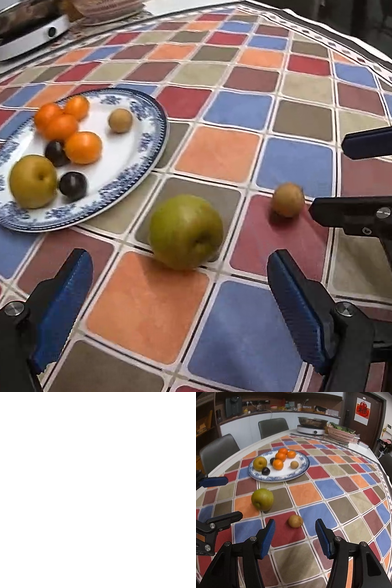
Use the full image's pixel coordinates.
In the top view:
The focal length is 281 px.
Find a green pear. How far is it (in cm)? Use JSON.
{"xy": [186, 233], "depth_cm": 16.2}
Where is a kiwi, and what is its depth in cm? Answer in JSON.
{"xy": [286, 200], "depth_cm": 19.0}
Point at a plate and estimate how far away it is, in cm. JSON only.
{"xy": [154, 148], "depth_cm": 25.6}
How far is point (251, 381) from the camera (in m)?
0.130
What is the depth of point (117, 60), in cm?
45.2
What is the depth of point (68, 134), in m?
0.279
